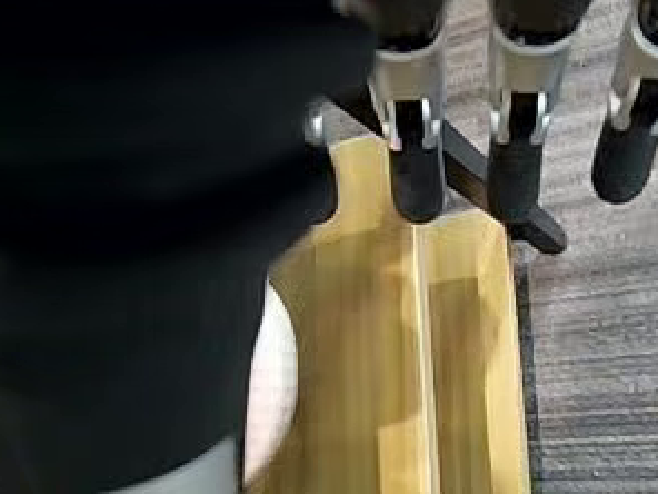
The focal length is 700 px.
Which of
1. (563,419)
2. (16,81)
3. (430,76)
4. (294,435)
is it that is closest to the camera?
(16,81)

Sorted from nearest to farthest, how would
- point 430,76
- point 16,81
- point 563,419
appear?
1. point 16,81
2. point 430,76
3. point 563,419

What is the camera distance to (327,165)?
0.07m

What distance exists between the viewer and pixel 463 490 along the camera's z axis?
522 millimetres

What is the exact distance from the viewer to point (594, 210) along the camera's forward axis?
0.63m

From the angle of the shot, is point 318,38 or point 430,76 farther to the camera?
point 430,76

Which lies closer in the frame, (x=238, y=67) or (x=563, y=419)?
(x=238, y=67)

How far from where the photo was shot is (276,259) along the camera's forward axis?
0.07 metres

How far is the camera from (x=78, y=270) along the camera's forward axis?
0.05 metres

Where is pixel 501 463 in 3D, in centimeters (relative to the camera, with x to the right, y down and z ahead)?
(13.7, 17.1, 52.9)

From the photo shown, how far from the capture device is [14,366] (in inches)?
2.24

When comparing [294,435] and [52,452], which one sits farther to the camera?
[294,435]

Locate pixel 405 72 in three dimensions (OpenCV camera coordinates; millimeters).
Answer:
(17, -36, 154)

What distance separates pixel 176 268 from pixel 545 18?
0.09 metres

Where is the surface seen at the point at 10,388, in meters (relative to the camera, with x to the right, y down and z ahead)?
(-0.026, 0.012, 0.058)

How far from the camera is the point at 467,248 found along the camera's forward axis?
1.871 ft

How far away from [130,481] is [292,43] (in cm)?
4.1

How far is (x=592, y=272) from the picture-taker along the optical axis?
622 mm

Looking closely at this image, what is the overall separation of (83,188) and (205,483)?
0.107ft

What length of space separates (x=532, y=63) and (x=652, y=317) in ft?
1.68

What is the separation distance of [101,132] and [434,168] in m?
0.14

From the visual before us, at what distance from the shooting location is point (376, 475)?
0.37m

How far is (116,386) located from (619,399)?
1.988 feet
